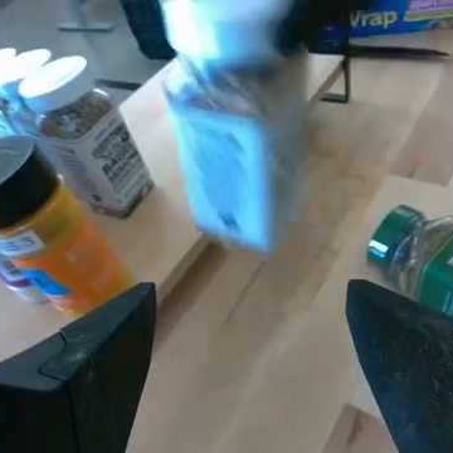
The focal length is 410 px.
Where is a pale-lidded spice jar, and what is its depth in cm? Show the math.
Location: (83, 132)
Opposite edges: (43, 65), (128, 214)
Apparent span = √((128 − 43)² + (214 − 65)²) = 172 px
Physical span ≈ 11.2 cm
Depth = focal length × physical span ÷ apparent span = 410 × 11.2 ÷ 172 = 26.7 cm
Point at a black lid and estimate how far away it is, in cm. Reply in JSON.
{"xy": [1, 180], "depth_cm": 17.2}
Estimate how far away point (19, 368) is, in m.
0.062
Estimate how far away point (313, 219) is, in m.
0.314
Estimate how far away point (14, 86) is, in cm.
25.9
